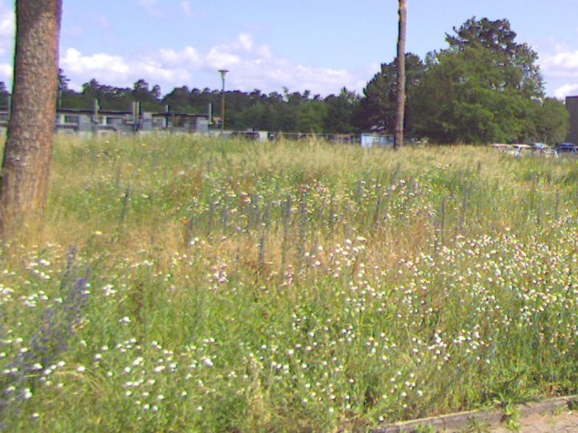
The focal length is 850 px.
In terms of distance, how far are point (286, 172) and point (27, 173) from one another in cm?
552

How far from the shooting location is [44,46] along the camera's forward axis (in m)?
11.6

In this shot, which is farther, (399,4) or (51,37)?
(399,4)

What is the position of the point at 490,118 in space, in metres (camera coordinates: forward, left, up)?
(72.27, -17.32, 8.18)

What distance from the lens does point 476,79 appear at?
7485 centimetres

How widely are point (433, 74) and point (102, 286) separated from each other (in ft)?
240

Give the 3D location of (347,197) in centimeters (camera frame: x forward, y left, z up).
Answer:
(1304, -90, 27)

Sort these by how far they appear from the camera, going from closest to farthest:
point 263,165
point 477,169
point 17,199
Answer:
point 17,199, point 477,169, point 263,165

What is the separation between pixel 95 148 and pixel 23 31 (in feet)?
51.2

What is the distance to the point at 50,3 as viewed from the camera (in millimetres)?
11604

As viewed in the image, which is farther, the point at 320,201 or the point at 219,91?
the point at 219,91

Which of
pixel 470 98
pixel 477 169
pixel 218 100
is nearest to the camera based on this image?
pixel 477 169

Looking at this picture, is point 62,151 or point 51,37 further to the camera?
point 62,151

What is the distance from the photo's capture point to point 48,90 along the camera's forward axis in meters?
11.9

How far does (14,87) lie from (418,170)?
7026 mm

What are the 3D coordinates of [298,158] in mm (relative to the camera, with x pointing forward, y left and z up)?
(15388, -214, 996)

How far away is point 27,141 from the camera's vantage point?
11737mm

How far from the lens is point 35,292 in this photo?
6616 millimetres

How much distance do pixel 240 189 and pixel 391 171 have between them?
2844 mm

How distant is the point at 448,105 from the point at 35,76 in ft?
214

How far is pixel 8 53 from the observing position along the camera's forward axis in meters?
11.6

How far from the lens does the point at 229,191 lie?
1438cm

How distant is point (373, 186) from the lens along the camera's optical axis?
14.2 meters
